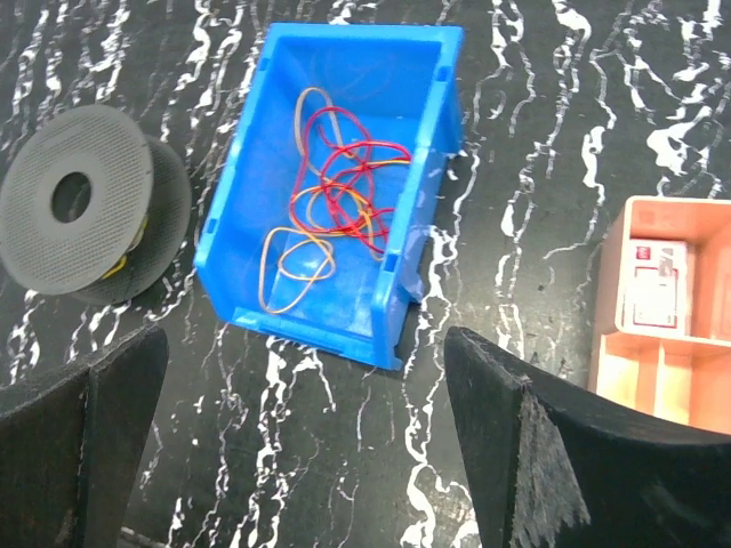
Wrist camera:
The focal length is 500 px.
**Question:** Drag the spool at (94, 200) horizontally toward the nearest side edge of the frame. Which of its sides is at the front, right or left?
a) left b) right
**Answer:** a

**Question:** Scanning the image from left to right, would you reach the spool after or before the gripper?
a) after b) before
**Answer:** b

